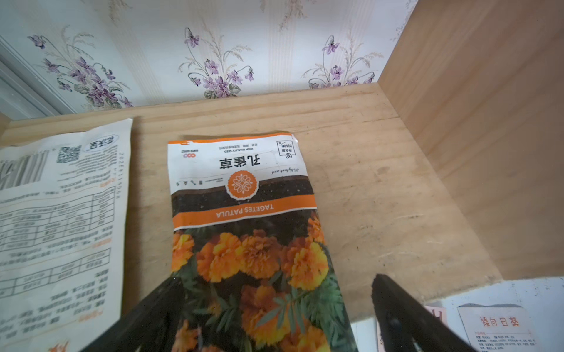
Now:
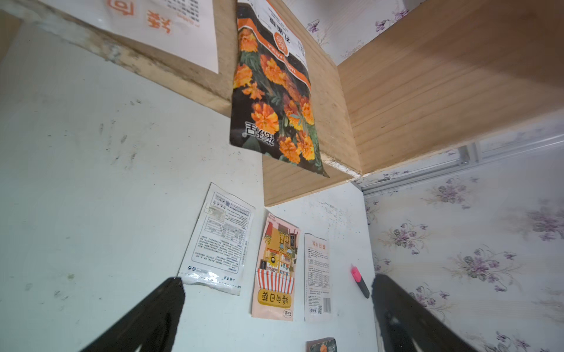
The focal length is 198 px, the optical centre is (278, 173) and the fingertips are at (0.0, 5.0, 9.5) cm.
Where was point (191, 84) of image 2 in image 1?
out of view
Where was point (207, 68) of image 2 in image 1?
out of view
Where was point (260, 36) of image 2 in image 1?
[201, 216]
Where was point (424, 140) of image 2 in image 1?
out of view
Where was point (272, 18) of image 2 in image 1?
[225, 157]
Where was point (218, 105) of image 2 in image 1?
out of view
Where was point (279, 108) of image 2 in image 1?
[232, 331]
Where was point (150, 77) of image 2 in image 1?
out of view
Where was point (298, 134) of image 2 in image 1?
[281, 348]
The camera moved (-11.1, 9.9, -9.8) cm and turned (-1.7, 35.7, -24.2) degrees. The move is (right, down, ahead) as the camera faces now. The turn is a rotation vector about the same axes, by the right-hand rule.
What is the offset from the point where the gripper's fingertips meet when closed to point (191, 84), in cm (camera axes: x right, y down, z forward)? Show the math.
In image 1: out of view, so can't triangulate
Estimated depth ≈ 11.8 cm
Right of the camera ≈ -5.2 cm
Down from the camera ≈ -5.0 cm
Offset = (right, down, depth) − fingertips = (-5.2, -5.0, 11.8) − (0.0, 5.0, 9.5) = (-5.2, -10.0, 2.3) cm
Between the fingers? no
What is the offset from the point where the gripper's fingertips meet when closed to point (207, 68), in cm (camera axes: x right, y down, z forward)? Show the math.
In image 1: out of view, so can't triangulate
Estimated depth ≈ 11.7 cm
Right of the camera ≈ -4.2 cm
Down from the camera ≈ -5.8 cm
Offset = (right, down, depth) − fingertips = (-4.2, -5.8, 11.7) − (0.0, 5.0, 9.5) = (-4.2, -10.8, 2.2) cm
Between the fingers? no
